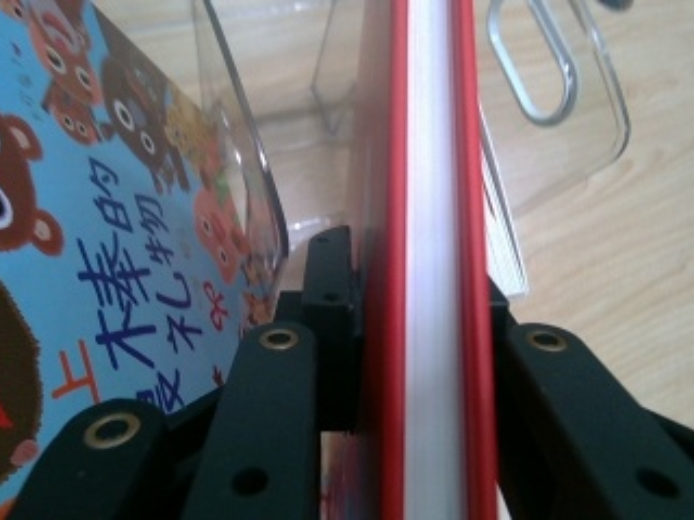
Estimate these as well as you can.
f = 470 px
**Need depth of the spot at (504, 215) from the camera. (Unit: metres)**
~0.199 m

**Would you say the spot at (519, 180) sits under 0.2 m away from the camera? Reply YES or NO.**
NO

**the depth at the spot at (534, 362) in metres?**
~0.070 m

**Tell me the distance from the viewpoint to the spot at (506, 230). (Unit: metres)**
~0.198 m

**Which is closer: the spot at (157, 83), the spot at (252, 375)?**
The spot at (252, 375)

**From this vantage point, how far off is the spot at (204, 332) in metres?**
~0.189 m

